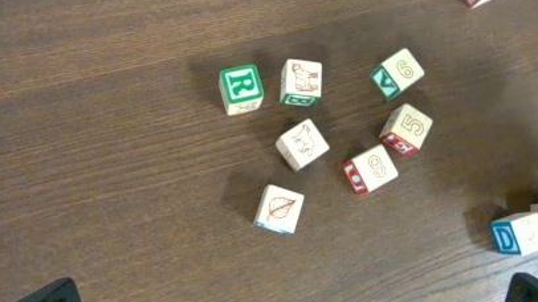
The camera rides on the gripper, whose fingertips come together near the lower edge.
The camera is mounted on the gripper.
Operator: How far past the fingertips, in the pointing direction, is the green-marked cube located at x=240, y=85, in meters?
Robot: 0.264
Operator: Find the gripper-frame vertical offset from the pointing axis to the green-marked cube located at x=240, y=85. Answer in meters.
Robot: down 0.036
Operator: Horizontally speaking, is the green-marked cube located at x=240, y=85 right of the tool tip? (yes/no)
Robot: no
